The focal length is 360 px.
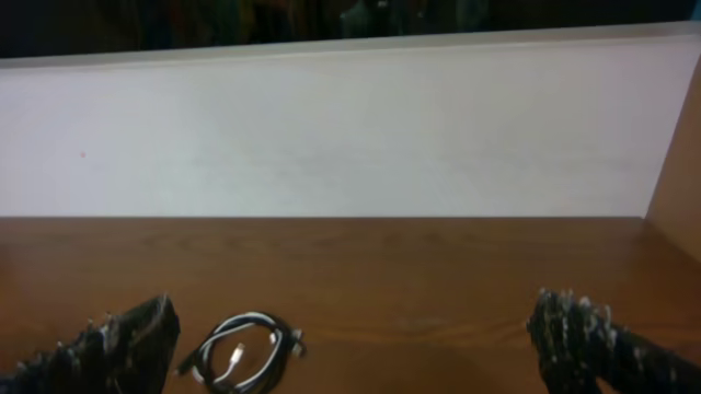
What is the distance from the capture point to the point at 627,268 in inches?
24.46

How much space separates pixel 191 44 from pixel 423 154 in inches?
21.08

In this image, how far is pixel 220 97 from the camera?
72.7 cm

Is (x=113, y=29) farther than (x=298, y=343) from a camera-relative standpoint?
Yes

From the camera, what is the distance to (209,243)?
0.758m

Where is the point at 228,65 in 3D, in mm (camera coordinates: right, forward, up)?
(-233, 696, 256)

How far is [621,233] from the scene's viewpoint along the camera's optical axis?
0.713 m

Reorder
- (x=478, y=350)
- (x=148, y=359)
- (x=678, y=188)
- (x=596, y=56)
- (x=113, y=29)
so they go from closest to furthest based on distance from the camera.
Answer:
(x=148, y=359) → (x=478, y=350) → (x=596, y=56) → (x=678, y=188) → (x=113, y=29)

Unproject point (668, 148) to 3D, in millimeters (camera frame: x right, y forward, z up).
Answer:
(633, 692, 92)

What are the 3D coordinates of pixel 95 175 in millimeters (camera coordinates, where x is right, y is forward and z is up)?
(-597, 837, 47)

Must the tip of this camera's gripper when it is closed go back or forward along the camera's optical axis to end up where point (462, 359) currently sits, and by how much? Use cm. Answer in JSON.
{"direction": "forward", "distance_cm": 38.6}

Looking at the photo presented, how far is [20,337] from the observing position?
556 millimetres

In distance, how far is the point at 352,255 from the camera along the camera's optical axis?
69.8cm

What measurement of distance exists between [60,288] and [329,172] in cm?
55.5

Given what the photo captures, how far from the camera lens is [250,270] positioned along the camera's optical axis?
673 millimetres

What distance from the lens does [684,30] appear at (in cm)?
61.1

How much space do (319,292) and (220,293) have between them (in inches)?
6.85

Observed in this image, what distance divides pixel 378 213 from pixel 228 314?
1.275 feet

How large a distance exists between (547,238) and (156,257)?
79.7 cm

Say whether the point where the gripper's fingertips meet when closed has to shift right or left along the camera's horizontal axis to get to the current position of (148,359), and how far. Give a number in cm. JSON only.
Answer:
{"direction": "left", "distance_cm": 4.7}

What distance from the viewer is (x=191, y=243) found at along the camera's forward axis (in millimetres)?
762

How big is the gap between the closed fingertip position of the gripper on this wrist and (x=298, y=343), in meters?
0.468

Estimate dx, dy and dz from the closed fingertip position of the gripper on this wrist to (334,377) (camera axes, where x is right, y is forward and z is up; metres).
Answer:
(-0.016, 0.374, -0.206)

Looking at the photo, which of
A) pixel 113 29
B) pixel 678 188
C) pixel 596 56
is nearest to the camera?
pixel 596 56

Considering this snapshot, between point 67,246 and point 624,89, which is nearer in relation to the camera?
point 624,89

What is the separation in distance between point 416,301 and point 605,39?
565mm

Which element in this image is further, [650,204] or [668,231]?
[650,204]
